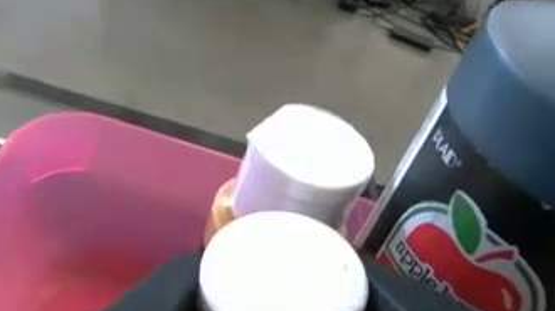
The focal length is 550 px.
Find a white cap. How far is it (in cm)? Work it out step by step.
Position in the image: (308, 158)
Edges: (243, 157), (372, 171)
Apparent size = sqrt((372 - 243)**2 + (171 - 157)**2) = 130 px
Real size ~ 2.6 cm
Depth = focal length * real size / apparent size = 550 * 2.6 / 130 = 11.0 cm
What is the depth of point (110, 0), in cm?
209.6
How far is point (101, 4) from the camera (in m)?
2.063
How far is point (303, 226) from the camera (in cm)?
9.4
